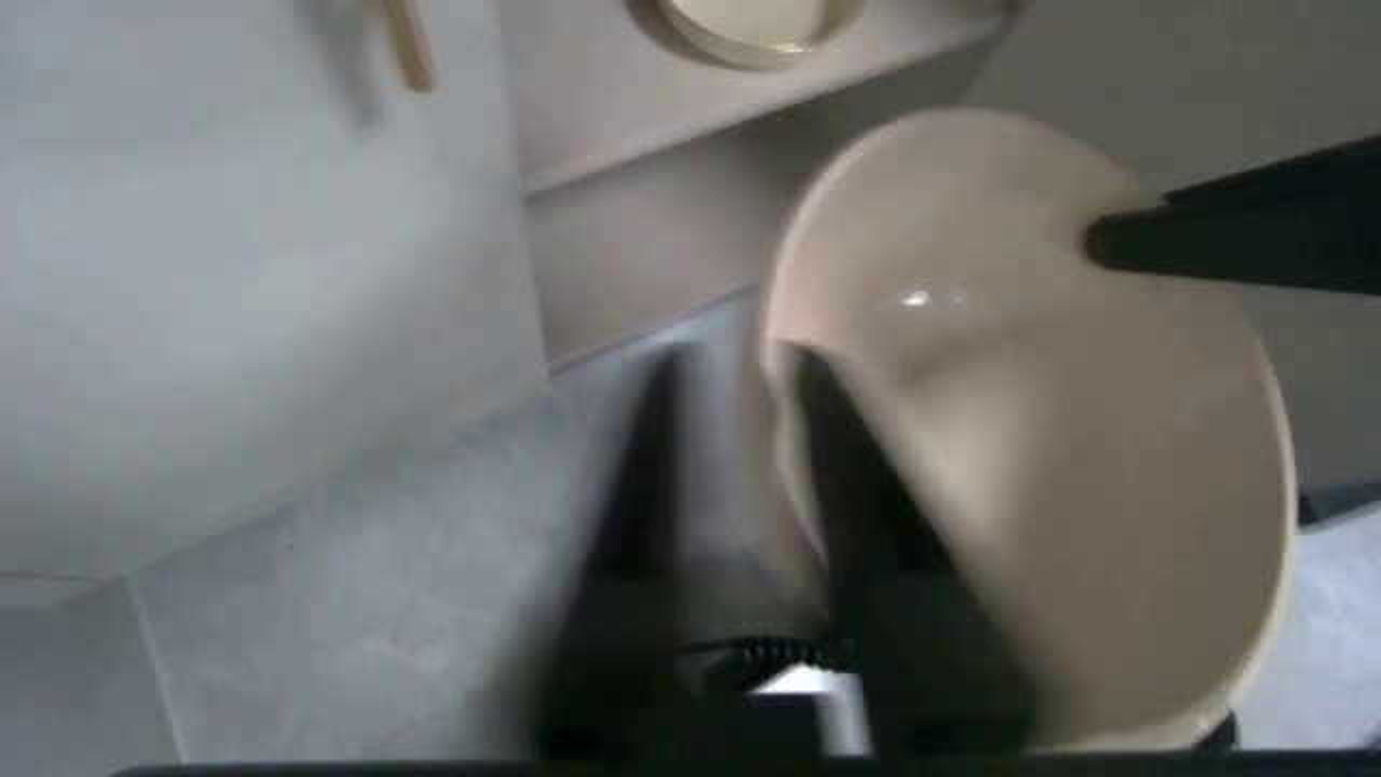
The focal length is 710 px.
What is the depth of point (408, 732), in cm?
64.5
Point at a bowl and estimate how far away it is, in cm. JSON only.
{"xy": [1062, 380], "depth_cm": 18.1}
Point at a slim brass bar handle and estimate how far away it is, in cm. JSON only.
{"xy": [400, 35], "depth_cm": 23.5}
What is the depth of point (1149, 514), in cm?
16.5
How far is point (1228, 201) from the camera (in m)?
0.166
